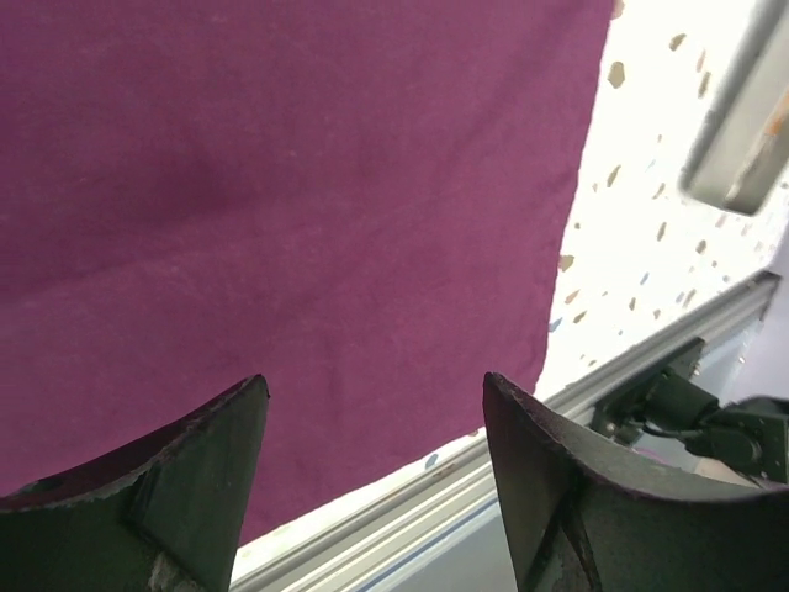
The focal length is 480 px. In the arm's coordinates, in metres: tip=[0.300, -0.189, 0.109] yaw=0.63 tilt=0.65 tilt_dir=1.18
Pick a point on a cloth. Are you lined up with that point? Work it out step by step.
Cloth: pixel (277, 190)
Going straight down, the gripper lands at: (268, 265)
Gap right in the picture ≈ 0.008 m
Gap up in the picture ≈ 0.034 m
Picture right, in the arm's axes = (cos(yaw), sin(yaw)) = (cos(0.63), sin(0.63)) = (0.808, 0.589)
Picture up, in the arm's axes = (-sin(yaw), cos(yaw)) = (-0.589, 0.808)
Move = gap right × picture right + gap up × picture up = 0.008 × (0.808, 0.589) + 0.034 × (-0.589, 0.808) = (-0.014, 0.032) m
New position = tip + move = (0.300, -0.189) + (-0.014, 0.032) = (0.286, -0.157) m
Length of the move = √((-0.014)² + 0.032²) = 0.035 m
Lined up (within 0.02 m)? 0.035 ≥ 0.02, so no
